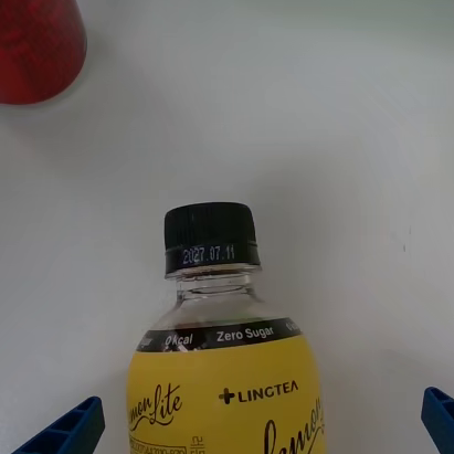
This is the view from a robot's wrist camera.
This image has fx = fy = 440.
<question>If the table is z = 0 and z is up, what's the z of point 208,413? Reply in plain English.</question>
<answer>Its height is 6.3 cm.</answer>
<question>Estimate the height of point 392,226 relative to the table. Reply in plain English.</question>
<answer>It's 0.0 cm up.</answer>
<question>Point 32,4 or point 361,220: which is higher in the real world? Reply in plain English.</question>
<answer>Point 32,4 is higher.</answer>
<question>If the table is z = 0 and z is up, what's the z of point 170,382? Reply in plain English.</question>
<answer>It's 5.8 cm up.</answer>
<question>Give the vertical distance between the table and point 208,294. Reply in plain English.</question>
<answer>Its height is 4.4 cm.</answer>
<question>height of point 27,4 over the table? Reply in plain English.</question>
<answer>Its height is 5.0 cm.</answer>
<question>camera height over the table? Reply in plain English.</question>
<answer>The camera is at 18.0 cm.</answer>
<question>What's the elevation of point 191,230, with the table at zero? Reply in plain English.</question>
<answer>Its height is 4.5 cm.</answer>
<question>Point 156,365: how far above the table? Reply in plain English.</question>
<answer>Its height is 5.4 cm.</answer>
